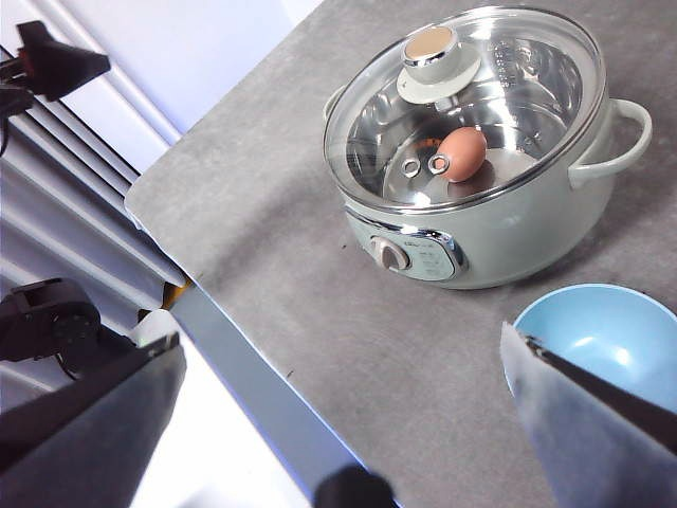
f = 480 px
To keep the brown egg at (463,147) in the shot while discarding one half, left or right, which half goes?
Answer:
left
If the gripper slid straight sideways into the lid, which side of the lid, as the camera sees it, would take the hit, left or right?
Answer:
left
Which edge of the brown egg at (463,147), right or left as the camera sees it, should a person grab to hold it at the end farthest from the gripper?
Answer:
right
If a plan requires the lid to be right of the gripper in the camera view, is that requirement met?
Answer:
yes
